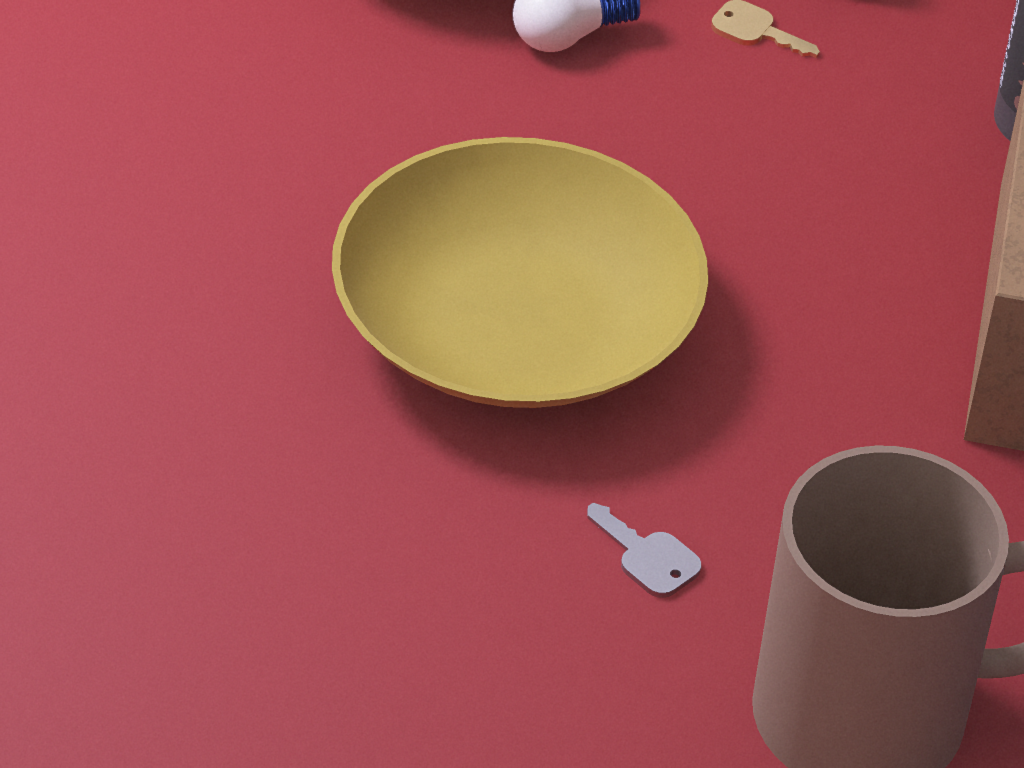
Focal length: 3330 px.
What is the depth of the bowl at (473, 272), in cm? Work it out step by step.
Physical size ~ 13.8 cm
Endpoints: (333, 272), (707, 272)
Apparent size = 707 - 333 = 374 px
Distance = focal length * physical size / apparent size = 3330 * 13.8 / 374 = 122.9 cm
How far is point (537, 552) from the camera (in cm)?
117.3
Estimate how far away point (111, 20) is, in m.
1.358
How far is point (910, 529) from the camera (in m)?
1.111
